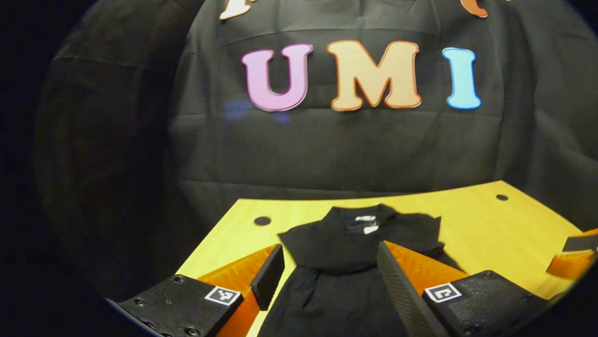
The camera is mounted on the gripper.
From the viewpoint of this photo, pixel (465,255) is 29.6 cm away.
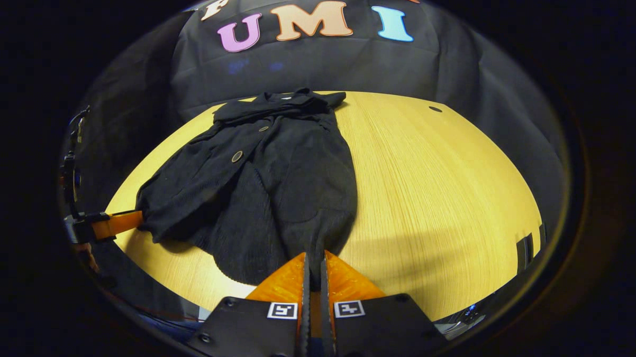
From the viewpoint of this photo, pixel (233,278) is 11.9 cm away.
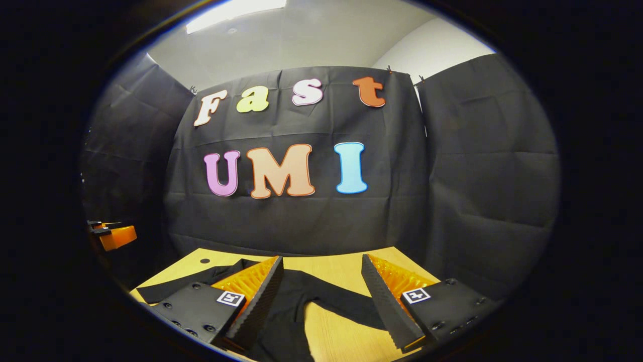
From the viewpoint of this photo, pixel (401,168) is 84.6 cm away.
